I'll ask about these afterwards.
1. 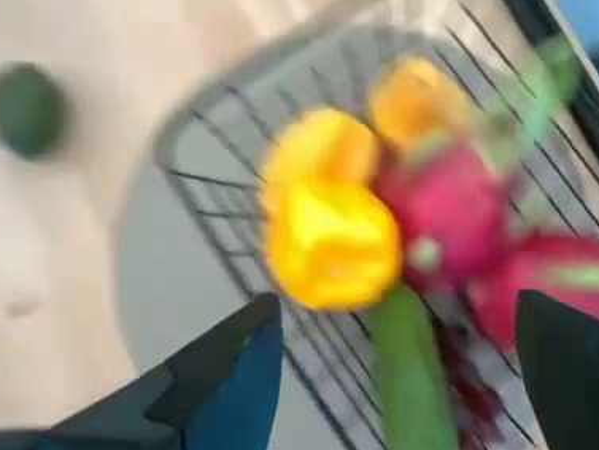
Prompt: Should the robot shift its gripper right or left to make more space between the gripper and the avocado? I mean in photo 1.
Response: right

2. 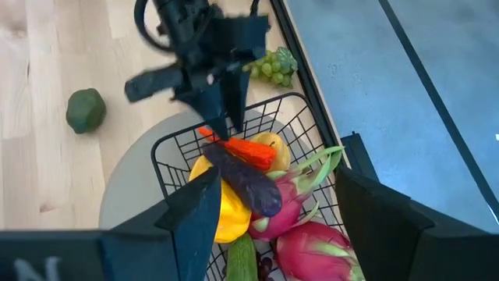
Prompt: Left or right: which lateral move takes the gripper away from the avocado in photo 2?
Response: right

